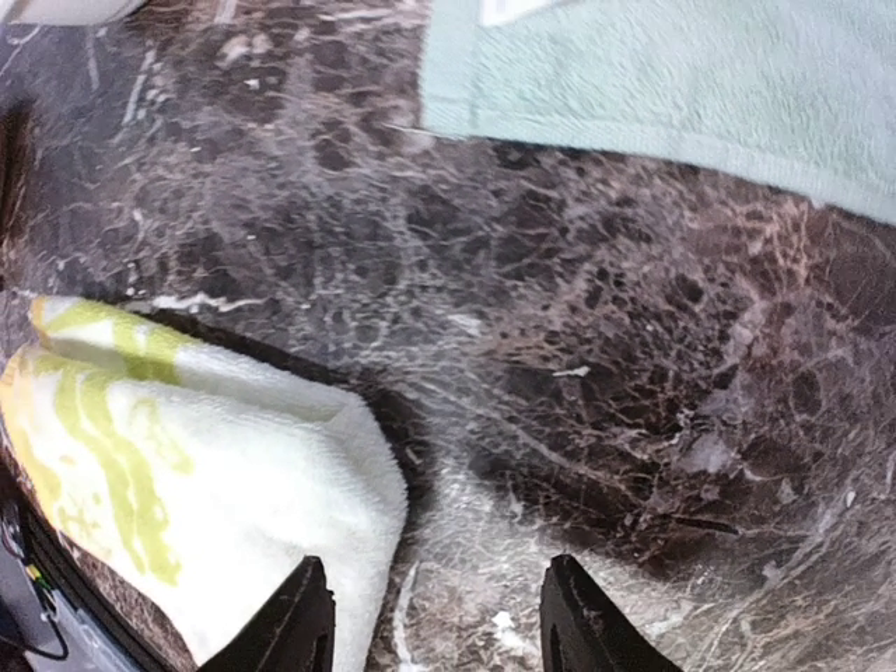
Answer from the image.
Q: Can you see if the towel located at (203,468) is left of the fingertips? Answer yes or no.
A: Yes
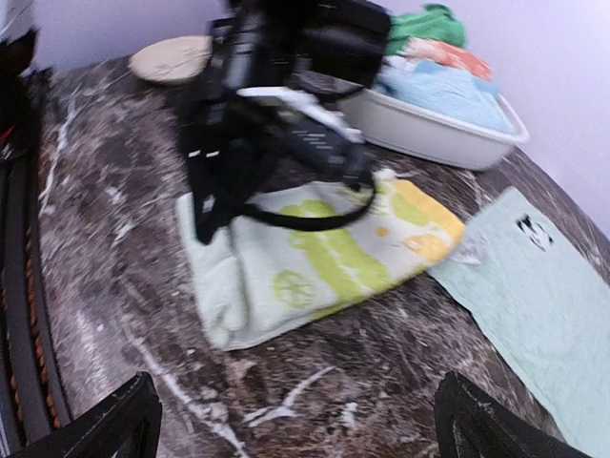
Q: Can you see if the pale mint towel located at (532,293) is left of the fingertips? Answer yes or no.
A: No
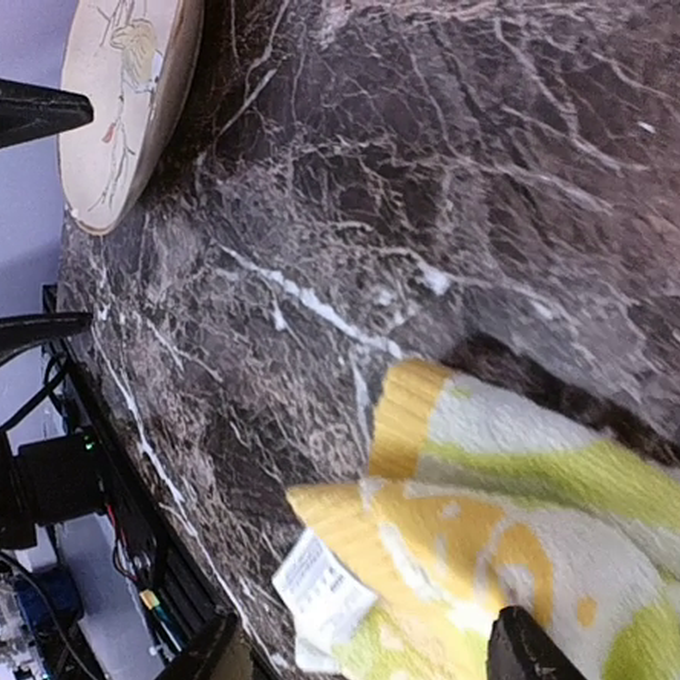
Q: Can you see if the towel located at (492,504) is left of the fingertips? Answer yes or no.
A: No
